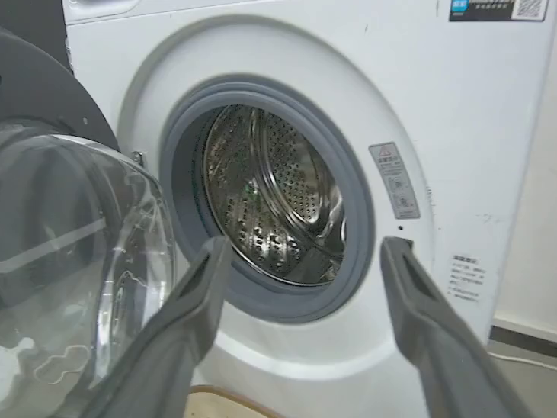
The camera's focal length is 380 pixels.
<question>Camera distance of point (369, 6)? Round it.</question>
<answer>About 31 cm.</answer>
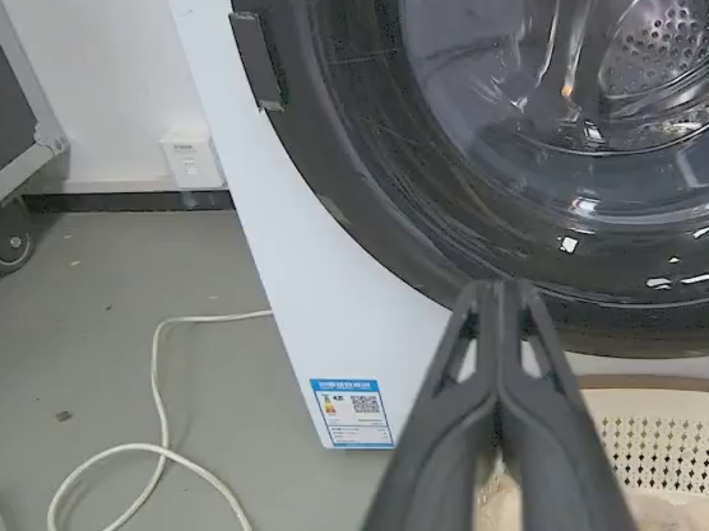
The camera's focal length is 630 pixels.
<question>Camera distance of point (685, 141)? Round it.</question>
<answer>About 43 cm.</answer>
